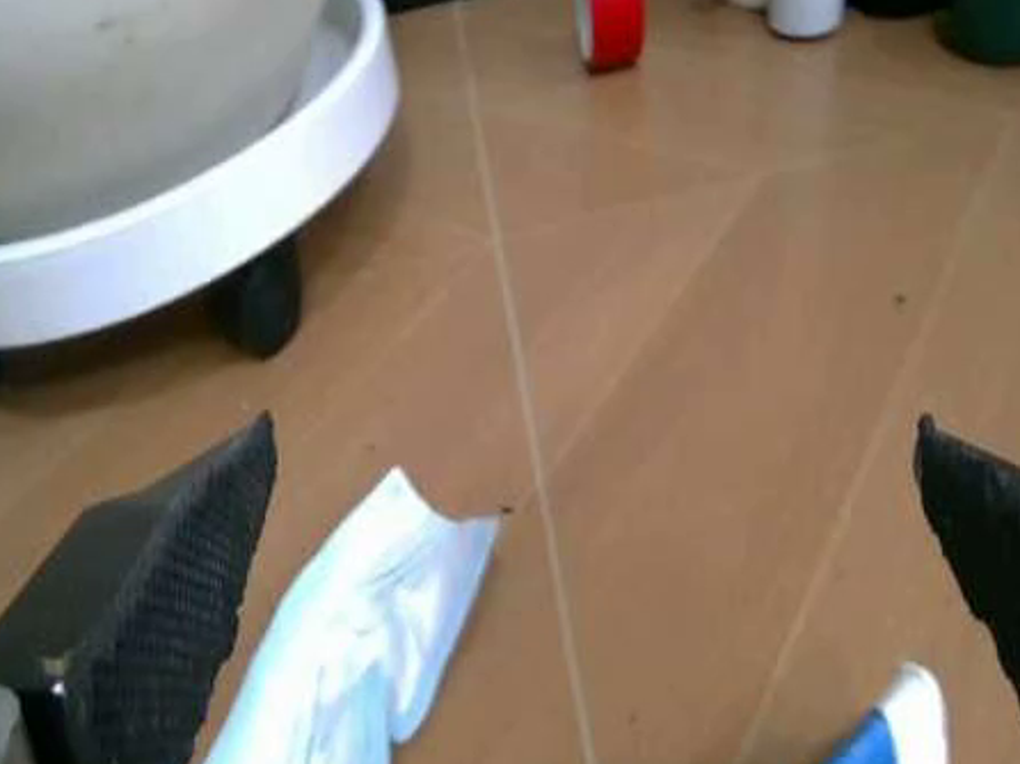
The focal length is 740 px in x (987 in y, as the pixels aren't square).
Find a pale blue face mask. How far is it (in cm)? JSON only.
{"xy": [341, 685], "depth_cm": 33.2}
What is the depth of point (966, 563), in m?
0.111
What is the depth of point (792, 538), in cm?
36.7
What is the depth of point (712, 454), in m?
0.406
